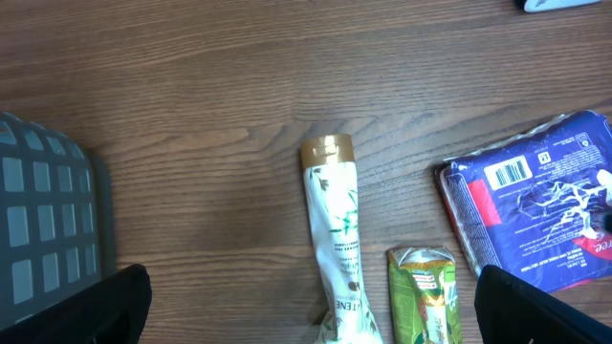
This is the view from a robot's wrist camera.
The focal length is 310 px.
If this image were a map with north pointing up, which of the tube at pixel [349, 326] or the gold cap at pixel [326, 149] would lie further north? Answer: the gold cap
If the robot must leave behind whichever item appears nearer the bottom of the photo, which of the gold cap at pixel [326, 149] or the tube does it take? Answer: the gold cap
